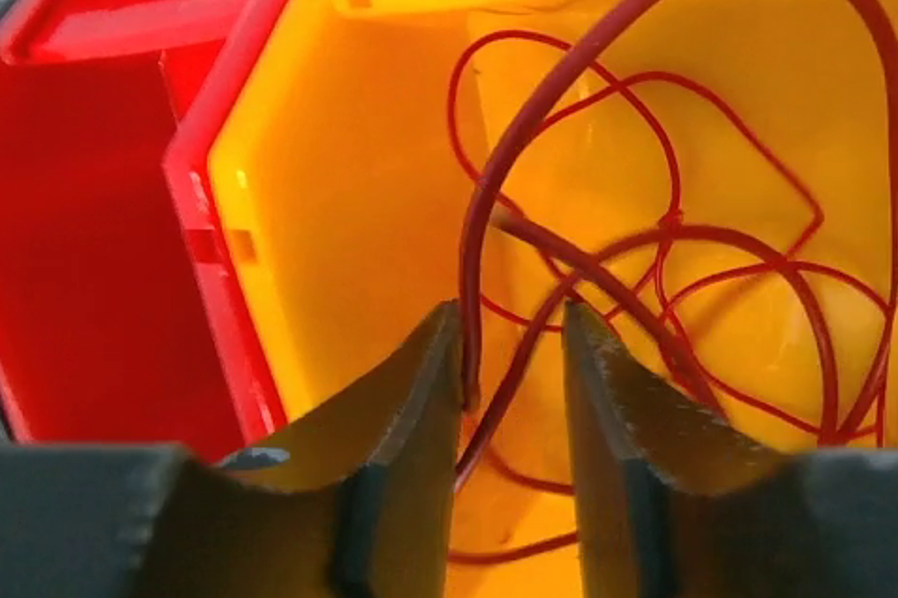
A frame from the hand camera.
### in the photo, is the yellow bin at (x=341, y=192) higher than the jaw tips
yes

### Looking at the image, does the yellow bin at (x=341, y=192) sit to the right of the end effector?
no

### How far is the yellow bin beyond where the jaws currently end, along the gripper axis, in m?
0.017 meters

